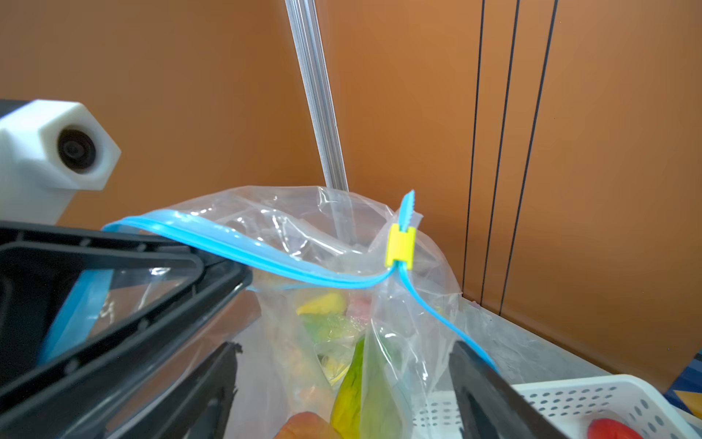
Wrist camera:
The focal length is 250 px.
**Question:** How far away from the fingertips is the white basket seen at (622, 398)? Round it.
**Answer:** approx. 0.41 m

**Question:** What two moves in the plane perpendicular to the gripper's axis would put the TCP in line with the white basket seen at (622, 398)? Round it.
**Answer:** right: 0.33 m and down: 0.22 m

